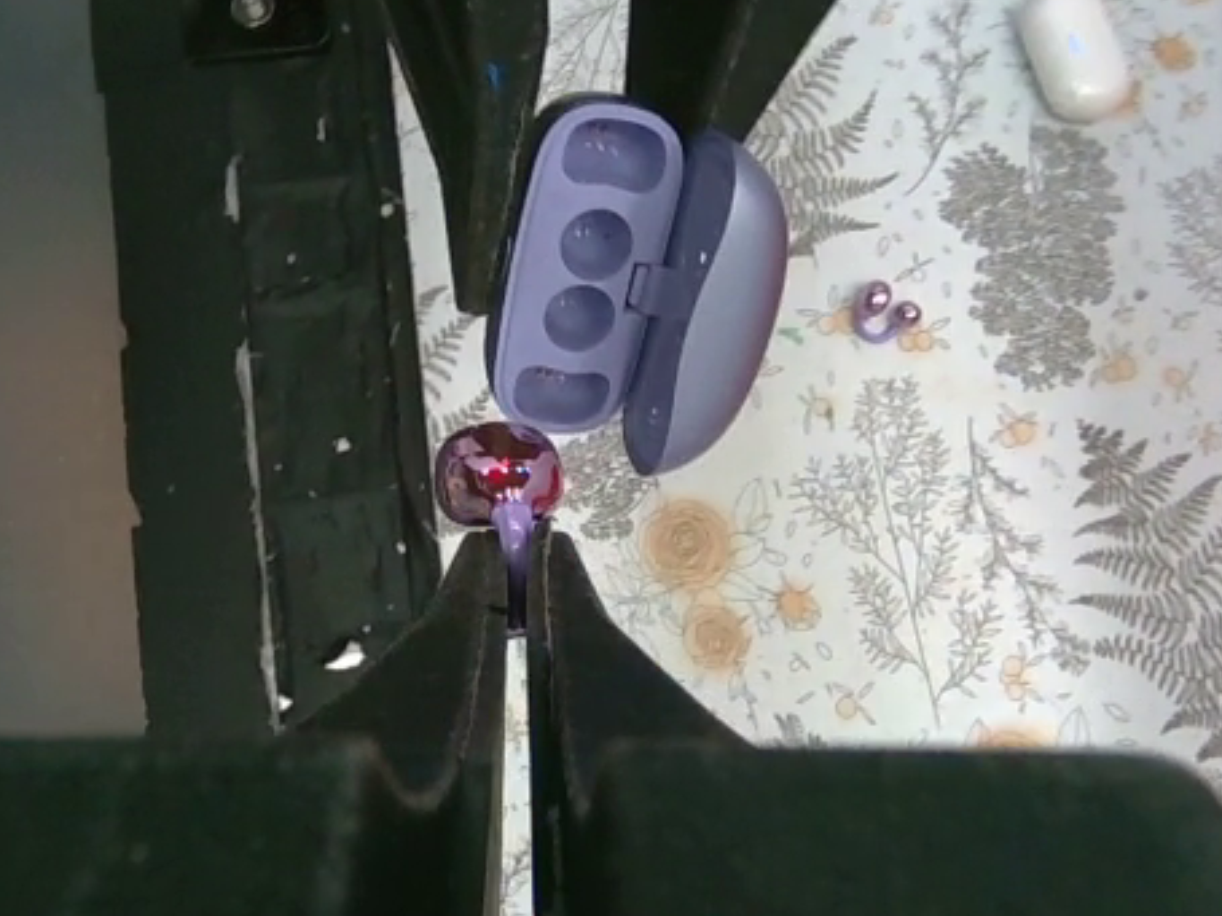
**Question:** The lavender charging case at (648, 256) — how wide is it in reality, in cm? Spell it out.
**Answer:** Five centimetres.

